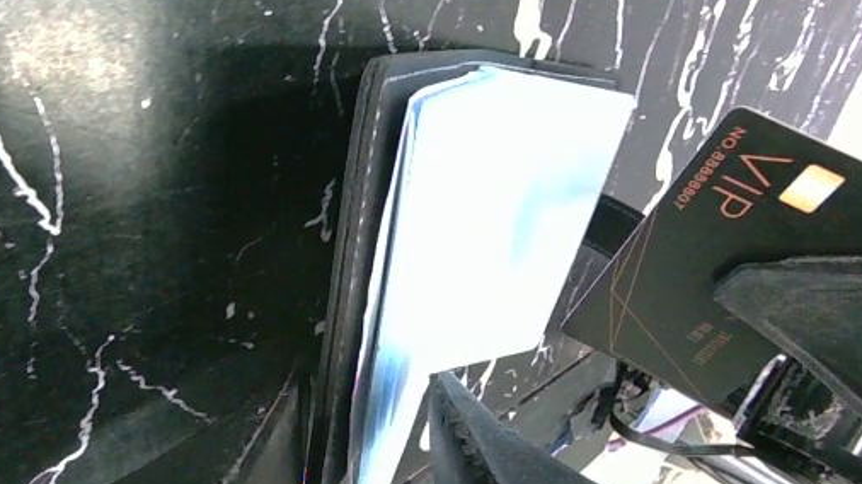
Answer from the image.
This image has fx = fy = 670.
### Distance from the end of the fingers to the black card near (767,195), please.
11 cm

